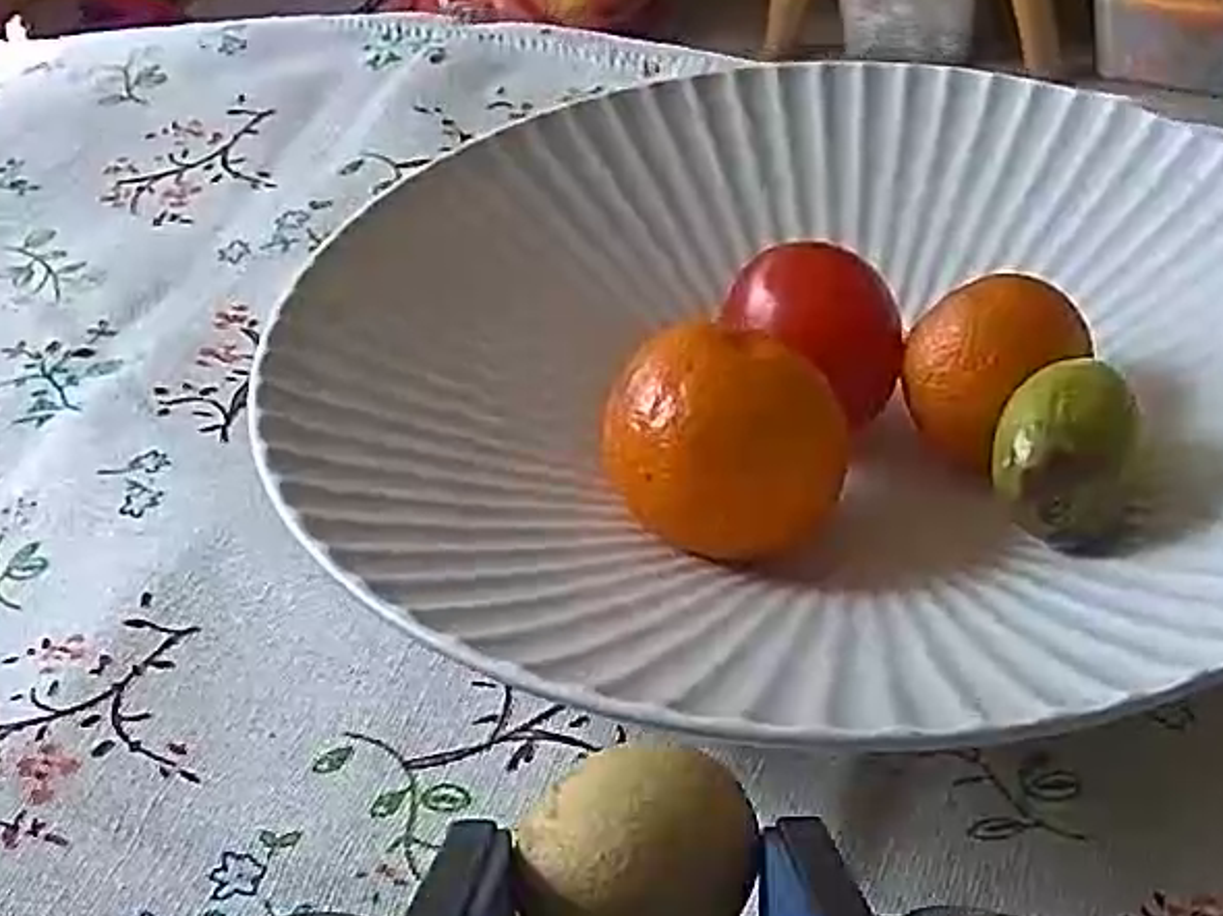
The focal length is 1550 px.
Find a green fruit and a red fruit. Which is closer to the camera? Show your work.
Green fruit: at (1066, 450), depth: about 23.3 cm
Red fruit: at (817, 320), depth: about 27.2 cm
Compare the depths: 23.3 < 27.2
Closer: green fruit
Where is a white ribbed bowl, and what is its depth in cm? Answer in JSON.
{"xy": [440, 253], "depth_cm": 30.1}
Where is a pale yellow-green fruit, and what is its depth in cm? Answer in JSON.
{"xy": [637, 859], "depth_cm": 13.2}
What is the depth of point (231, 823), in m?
0.23
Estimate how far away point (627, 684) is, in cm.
19.9
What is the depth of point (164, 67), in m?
0.44
